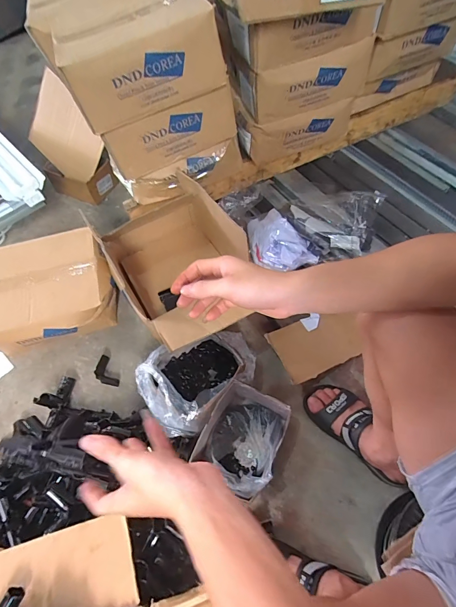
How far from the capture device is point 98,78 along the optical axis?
2.055 ft

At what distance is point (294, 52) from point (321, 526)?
1.024m

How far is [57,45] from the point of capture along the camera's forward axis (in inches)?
26.05

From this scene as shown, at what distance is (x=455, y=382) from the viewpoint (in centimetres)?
40.7

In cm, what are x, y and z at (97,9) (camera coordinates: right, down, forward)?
(-29.3, -65.9, 75.9)

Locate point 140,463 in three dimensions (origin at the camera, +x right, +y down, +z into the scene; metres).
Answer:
(-0.083, 0.151, 0.319)

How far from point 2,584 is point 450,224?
4.283 feet

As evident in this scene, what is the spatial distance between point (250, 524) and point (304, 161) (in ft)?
3.531

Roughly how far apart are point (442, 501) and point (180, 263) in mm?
769

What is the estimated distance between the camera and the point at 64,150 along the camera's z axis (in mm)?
1111

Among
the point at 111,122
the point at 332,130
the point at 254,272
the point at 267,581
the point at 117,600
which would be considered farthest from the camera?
the point at 332,130

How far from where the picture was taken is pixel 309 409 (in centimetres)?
78.1

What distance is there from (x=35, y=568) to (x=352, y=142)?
4.438ft

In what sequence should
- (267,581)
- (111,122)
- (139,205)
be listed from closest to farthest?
(267,581) < (111,122) < (139,205)

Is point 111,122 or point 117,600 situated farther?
point 111,122

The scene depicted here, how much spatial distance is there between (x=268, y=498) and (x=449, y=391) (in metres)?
0.458

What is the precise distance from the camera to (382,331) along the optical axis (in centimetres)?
42.6

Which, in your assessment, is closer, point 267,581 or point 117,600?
point 267,581

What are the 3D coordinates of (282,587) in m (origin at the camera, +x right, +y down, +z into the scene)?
(0.042, 0.220, 0.262)

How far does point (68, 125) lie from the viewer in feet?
3.425

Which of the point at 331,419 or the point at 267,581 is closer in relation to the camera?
the point at 267,581

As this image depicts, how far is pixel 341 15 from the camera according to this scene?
26.96 inches

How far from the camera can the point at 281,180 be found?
3.560 ft
